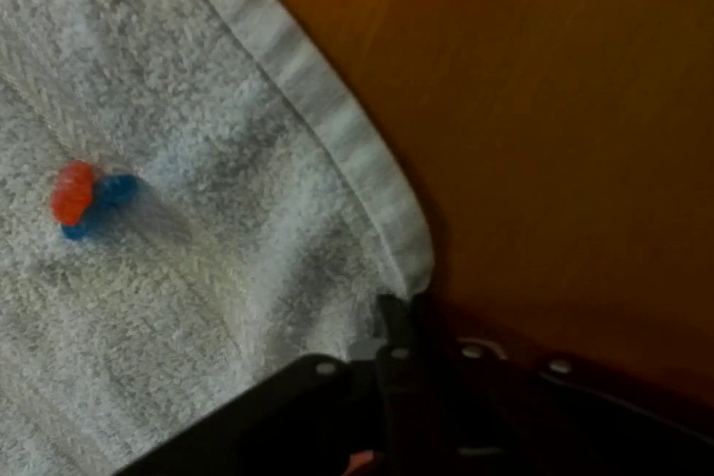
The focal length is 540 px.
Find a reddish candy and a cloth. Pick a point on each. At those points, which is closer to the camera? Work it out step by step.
Reddish candy: pixel (70, 199), depth: about 16.0 cm
Cloth: pixel (44, 348), depth: about 19.6 cm
Depths: 16.0 < 19.6
Closer: reddish candy
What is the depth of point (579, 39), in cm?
14.1
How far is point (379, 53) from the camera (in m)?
0.148
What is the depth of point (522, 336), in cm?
17.2
